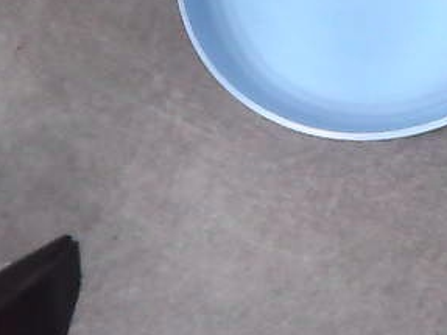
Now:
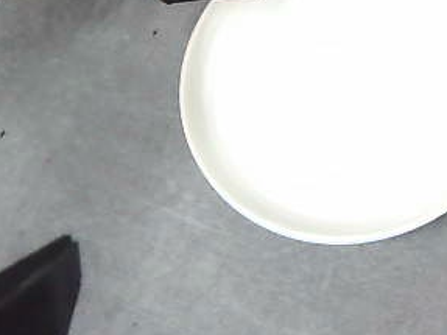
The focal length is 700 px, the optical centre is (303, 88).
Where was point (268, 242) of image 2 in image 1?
[268, 150]
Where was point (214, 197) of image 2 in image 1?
[206, 95]
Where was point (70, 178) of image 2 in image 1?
[45, 68]
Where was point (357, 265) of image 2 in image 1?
[371, 181]
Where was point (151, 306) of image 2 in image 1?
[133, 217]
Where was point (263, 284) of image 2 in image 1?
[261, 198]
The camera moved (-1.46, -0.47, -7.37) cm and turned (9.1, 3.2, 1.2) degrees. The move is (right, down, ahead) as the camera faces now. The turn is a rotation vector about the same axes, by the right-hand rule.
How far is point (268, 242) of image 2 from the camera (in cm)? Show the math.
Match in image 1: (268, 150)
Lens distortion: small
Without the rotation = (268, 150) rotated by (-9.1, -3.2, -1.2) degrees = (230, 266)
Disparity in x = 230 - 268 = -38 px
Pixels from centre = 230 - 303 = -73 px
Depth = (focal length × move right - pixels from centre × move ahead) / disparity = (700 × (-1.46) - (-73) × (-7.37)) / (-38) = (-1022 - 538.01) / (-38) = -1560.01 / (-38) = 41.1 cm
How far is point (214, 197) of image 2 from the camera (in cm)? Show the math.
Match in image 1: (206, 95)
Lens distortion: small
Without the rotation = (206, 95) rotated by (-9.1, -3.2, -1.2) degrees = (165, 210)
Disparity in x = 165 - 214 = -49 px
Pixels from centre = 165 - 303 = -138 px
Depth = (focal length × move right - pixels from centre × move ahead) / disparity = (700 × (-1.46) - (-138) × (-7.37)) / (-49) = (-1022 - 1017.06) / (-49) = -2039.06 / (-49) = 41.6 cm
